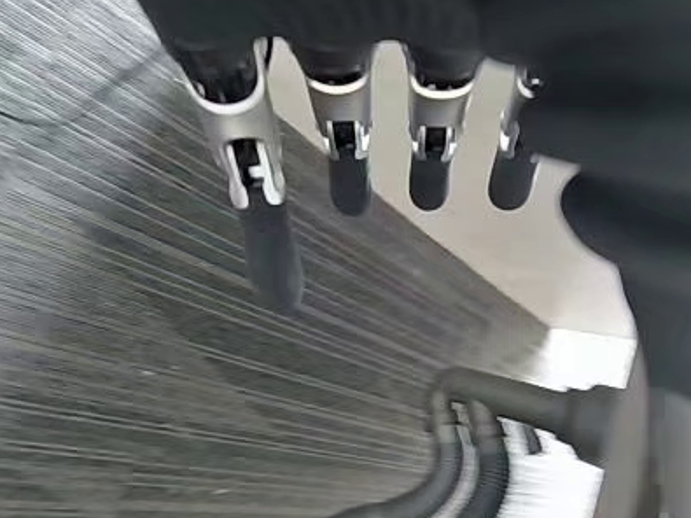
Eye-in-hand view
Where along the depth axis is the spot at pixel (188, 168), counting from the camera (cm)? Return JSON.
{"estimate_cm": 72.5}

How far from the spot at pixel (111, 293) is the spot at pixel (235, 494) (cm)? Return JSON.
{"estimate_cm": 33.4}

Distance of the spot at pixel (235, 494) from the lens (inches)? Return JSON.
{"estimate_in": 30.8}

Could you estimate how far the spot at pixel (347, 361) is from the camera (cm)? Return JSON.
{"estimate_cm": 90.1}

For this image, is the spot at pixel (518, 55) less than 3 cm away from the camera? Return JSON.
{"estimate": false}

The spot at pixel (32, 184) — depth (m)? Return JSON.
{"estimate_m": 0.623}

